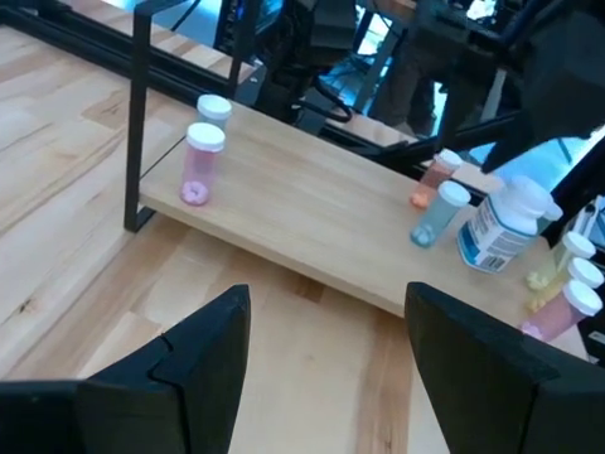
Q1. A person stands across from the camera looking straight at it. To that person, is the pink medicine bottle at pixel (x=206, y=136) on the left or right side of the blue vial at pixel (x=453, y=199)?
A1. Right.

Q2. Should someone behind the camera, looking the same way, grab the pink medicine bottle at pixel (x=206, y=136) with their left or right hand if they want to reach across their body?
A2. Right.

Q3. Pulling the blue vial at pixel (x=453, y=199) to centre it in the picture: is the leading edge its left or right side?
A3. Left.

